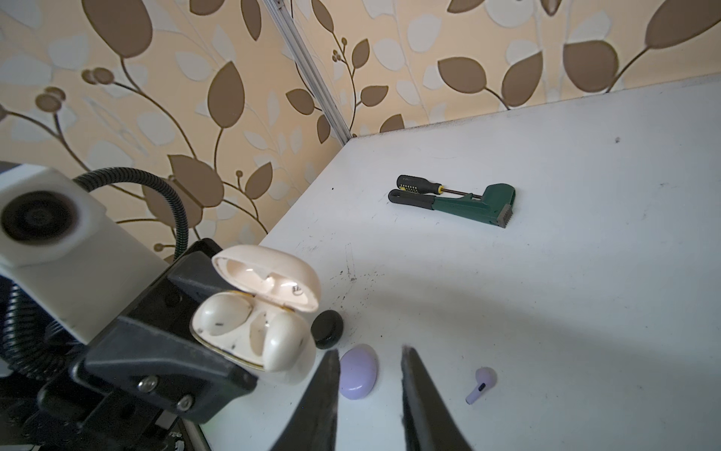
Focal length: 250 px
<question>For alignment with the lid at <264, 271>, is a left correction of the hand required?</question>
<answer>yes</answer>
<question>the white earbud at <223, 312> relative to the jaws, all three axes please</question>
<answer>left: 6.0 cm, then up: 0.9 cm, then forward: 1.4 cm</answer>
<question>How far ahead of the fingertips, along the approach axis, is the lid at <264, 271>?</question>
<answer>around 2.5 cm</answer>
